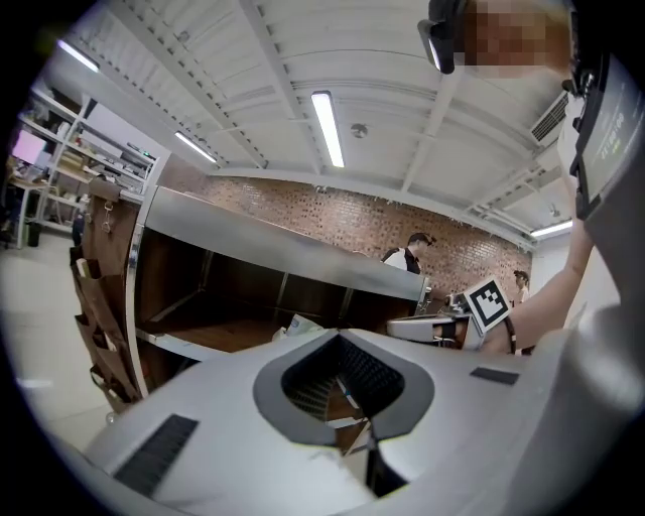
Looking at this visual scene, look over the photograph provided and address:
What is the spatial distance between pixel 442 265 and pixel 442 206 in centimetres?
137.6

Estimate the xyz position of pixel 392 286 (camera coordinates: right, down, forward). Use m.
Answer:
(0.198, 0.085, 0.460)

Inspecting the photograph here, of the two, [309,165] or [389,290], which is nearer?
[389,290]

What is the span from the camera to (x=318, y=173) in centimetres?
336.0

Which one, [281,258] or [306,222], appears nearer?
[281,258]

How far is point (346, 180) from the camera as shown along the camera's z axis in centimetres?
329.4

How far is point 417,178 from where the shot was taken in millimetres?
2807

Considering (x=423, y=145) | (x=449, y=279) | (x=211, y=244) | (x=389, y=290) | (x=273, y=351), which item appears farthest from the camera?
(x=449, y=279)

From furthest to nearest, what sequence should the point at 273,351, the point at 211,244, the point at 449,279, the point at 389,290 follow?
the point at 449,279, the point at 389,290, the point at 211,244, the point at 273,351

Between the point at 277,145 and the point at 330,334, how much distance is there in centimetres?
413.1

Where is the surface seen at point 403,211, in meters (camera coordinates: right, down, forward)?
(1.624, -1.082, 3.093)

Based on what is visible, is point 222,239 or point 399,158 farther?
point 399,158

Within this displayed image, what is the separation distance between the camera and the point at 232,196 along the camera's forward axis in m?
3.589

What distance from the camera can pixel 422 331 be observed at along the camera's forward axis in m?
0.194

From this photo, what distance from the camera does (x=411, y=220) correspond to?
304.7 cm

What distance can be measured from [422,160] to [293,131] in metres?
2.505

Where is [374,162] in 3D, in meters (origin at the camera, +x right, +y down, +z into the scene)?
(0.934, -2.051, 2.825)

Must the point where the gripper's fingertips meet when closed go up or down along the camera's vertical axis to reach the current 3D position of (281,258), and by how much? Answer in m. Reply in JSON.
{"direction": "up", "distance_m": 0.057}

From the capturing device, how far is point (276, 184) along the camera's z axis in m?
3.510

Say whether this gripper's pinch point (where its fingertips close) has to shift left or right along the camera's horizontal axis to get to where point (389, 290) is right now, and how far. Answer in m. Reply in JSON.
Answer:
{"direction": "right", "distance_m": 0.179}

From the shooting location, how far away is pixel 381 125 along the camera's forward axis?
188.9 centimetres

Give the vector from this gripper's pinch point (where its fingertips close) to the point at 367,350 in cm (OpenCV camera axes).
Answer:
(1.3, -0.3, -3.2)

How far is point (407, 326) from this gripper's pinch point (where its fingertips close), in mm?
157

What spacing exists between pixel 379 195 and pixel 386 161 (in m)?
0.733

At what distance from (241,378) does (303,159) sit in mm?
4139

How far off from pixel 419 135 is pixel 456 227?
2.199 m

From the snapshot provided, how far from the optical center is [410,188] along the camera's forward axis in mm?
3065
